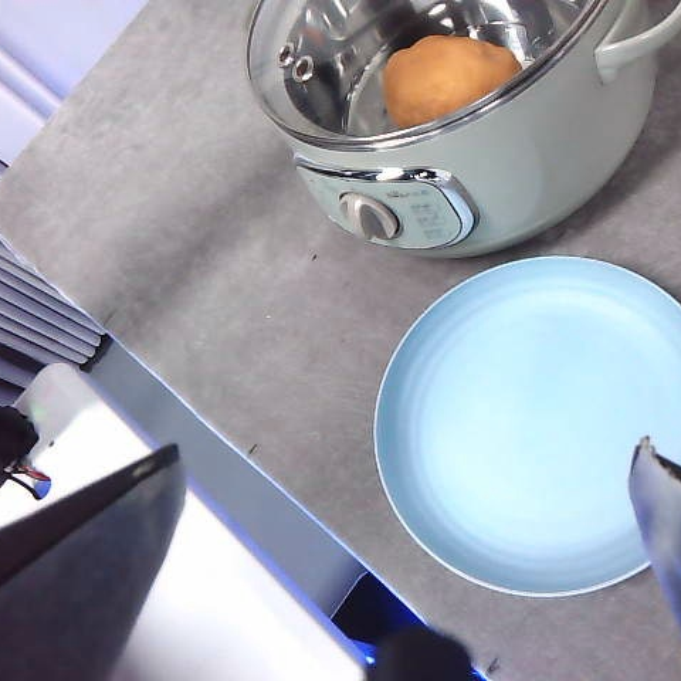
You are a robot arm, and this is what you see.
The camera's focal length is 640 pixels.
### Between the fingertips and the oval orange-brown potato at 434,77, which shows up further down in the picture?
The fingertips

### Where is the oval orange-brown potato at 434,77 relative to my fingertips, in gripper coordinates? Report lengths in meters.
0.016 right, 0.080 up and 0.307 forward

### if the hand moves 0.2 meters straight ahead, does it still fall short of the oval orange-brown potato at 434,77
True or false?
True

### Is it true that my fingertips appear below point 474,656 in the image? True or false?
False

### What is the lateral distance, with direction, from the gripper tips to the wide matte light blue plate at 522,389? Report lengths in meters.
0.070 right

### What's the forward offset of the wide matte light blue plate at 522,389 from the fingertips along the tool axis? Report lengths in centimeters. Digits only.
24.1

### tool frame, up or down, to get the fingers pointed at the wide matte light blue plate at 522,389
down

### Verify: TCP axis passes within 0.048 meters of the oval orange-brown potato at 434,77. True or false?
False

